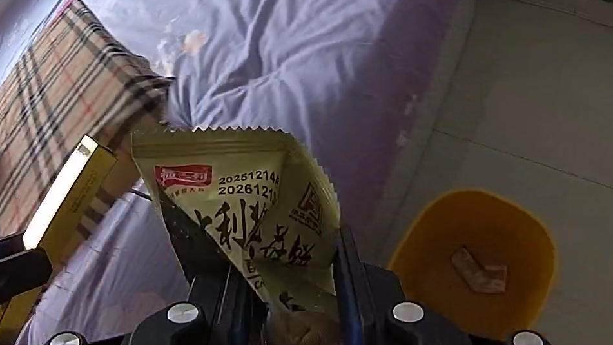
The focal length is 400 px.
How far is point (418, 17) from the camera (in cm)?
56.0
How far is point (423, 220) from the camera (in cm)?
51.2
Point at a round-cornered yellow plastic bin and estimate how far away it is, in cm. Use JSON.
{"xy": [498, 230], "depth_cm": 54.9}
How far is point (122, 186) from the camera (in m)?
0.237
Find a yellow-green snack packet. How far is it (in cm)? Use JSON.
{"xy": [254, 189], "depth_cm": 9.5}
